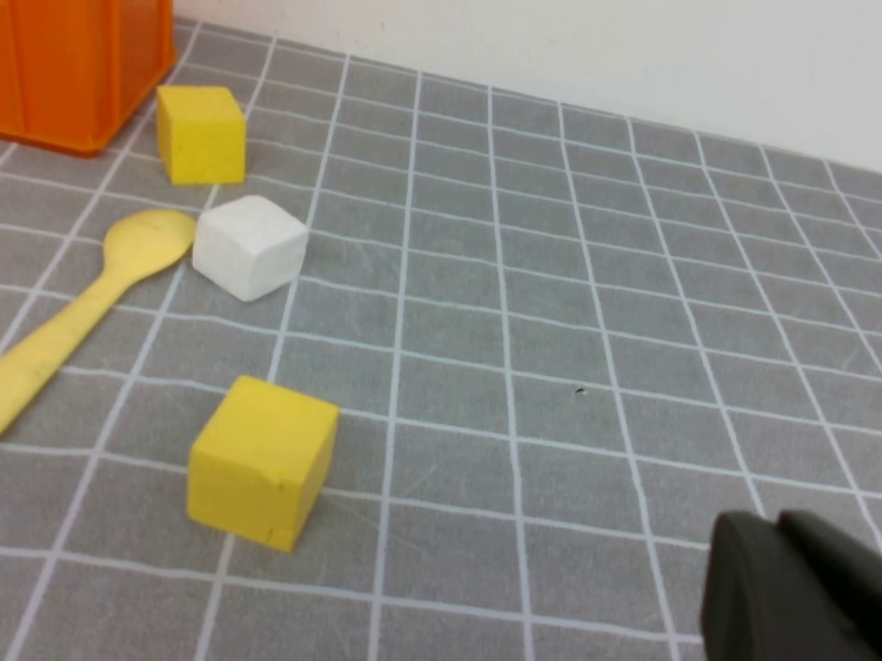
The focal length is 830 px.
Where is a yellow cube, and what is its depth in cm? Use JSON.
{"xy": [262, 453], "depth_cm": 24.9}
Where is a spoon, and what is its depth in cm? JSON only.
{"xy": [145, 241], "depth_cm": 35.0}
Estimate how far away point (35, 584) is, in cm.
24.1
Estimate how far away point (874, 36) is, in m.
0.539
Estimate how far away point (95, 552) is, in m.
0.252
